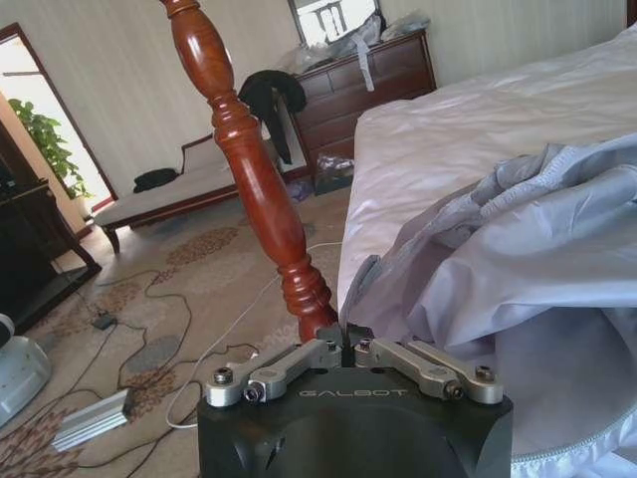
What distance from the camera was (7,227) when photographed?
268.1 cm

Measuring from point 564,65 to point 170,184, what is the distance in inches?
124.66

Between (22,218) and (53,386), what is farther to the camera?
(22,218)

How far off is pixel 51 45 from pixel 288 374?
182.99 inches

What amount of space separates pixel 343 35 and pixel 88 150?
284.0 cm

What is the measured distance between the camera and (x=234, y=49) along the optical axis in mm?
3461

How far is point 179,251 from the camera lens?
3002 millimetres

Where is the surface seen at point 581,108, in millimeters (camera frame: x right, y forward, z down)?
(550, 816, -286)

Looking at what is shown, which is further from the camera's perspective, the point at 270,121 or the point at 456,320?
the point at 270,121

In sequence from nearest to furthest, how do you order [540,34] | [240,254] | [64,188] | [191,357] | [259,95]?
1. [191,357]
2. [240,254]
3. [259,95]
4. [540,34]
5. [64,188]

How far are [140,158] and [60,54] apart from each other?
1.137 metres

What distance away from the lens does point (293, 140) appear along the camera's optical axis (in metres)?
3.429

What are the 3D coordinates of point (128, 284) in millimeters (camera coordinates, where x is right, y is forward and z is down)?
(-1334, 2723, 280)

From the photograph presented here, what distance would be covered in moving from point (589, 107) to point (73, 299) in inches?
124.95

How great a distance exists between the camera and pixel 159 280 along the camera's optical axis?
8.479 feet

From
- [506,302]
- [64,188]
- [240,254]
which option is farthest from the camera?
[64,188]

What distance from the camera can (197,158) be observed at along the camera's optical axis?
3.797 meters

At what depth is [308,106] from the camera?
3159mm

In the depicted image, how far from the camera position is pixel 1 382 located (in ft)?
5.368

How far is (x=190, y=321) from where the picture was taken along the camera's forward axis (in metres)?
1.937

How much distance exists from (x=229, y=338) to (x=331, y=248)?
752mm

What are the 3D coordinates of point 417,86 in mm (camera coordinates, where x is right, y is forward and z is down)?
(754, 3024, -1225)
